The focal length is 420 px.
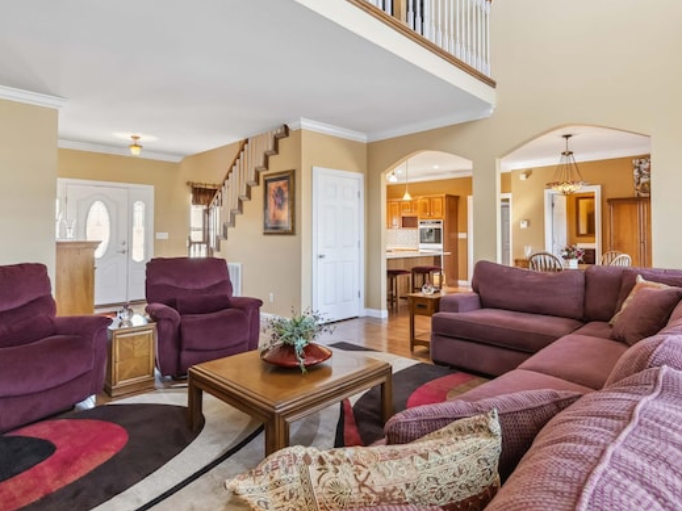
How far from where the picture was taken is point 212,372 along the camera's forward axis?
231 cm

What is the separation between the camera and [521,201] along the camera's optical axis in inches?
336

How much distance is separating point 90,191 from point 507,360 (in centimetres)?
675

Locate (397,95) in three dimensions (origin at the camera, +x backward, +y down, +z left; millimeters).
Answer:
(-4377, -1675, -596)

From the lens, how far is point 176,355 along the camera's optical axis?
334cm

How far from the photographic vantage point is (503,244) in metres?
9.56

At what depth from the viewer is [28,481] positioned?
199cm

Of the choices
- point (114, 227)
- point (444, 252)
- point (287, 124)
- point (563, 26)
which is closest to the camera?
point (563, 26)

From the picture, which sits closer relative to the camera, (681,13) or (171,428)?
(171,428)

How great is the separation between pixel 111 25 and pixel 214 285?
2.22m

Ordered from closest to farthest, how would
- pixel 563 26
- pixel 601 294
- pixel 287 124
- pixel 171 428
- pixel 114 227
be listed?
pixel 171 428
pixel 601 294
pixel 563 26
pixel 287 124
pixel 114 227

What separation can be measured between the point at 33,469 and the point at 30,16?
2.86 meters

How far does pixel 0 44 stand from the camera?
333 cm

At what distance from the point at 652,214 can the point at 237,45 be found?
13.0 ft

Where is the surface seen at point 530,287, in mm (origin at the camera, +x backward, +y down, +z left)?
(-3667, 281, -1687)

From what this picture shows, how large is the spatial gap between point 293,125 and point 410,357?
3295 millimetres

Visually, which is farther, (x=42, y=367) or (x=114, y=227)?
(x=114, y=227)

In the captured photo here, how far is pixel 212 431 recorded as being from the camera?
2.47 meters

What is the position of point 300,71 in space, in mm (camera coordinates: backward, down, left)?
(-3763, -1639, 358)

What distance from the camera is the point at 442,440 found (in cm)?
75

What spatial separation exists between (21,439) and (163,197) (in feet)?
19.6

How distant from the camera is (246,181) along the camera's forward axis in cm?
618
